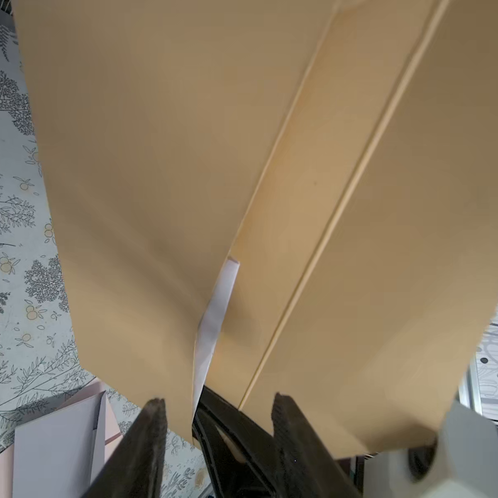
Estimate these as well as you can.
1. Along the gripper's forward direction, how far do the fingertips have left to the paper at pixel 206,351? Reply in plain English.
In the pointing direction, the distance still to close between the jaws and the paper at pixel 206,351 is 3.3 centimeters.
2. Sideways adjustment for the paper at pixel 206,351? Reply in plain English.
Centering the tool tip on the paper at pixel 206,351 calls for a sideways translation of 0.4 centimeters left.
